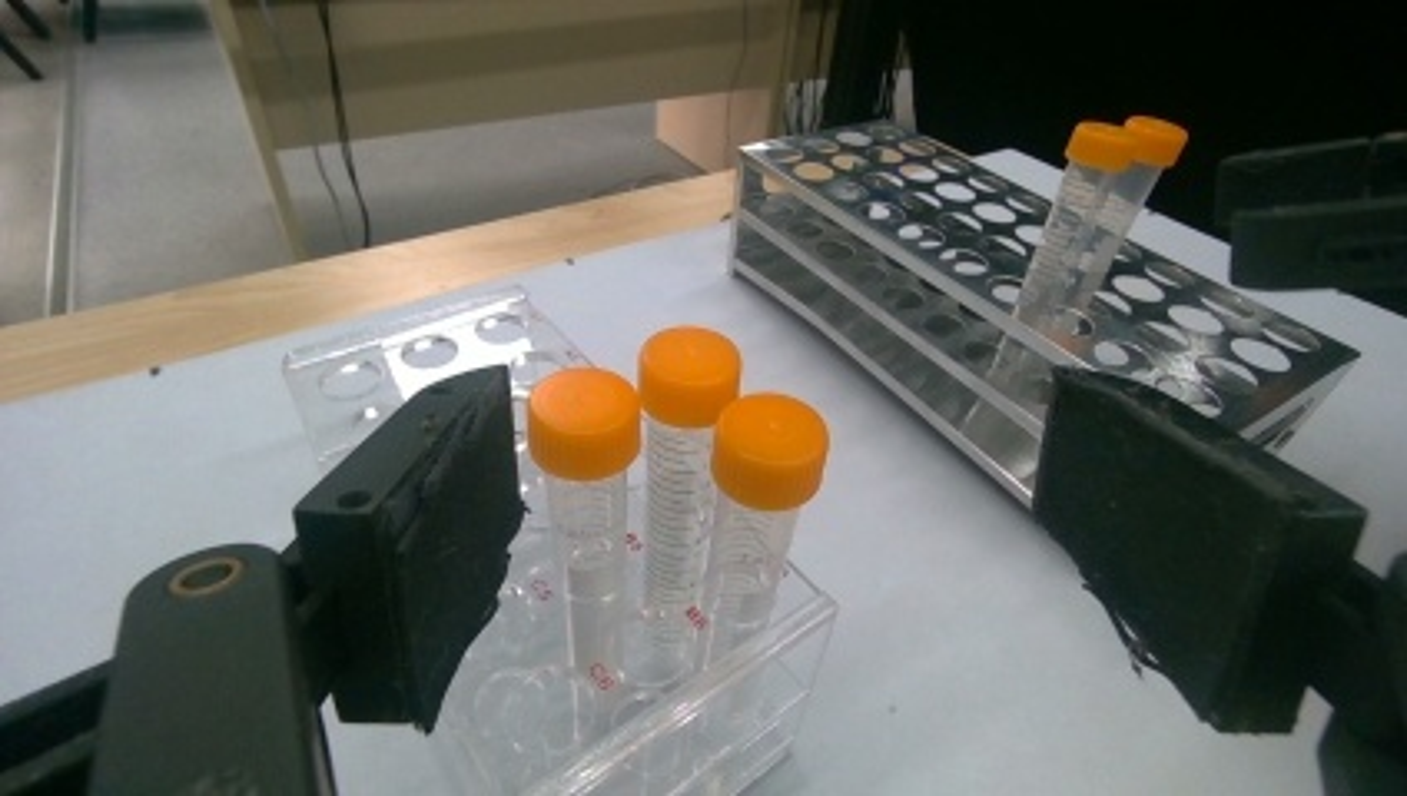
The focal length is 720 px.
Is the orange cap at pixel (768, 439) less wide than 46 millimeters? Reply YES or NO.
YES.

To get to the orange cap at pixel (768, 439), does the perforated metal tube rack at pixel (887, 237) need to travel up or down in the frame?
down

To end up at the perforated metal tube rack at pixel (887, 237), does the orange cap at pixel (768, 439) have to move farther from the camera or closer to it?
farther

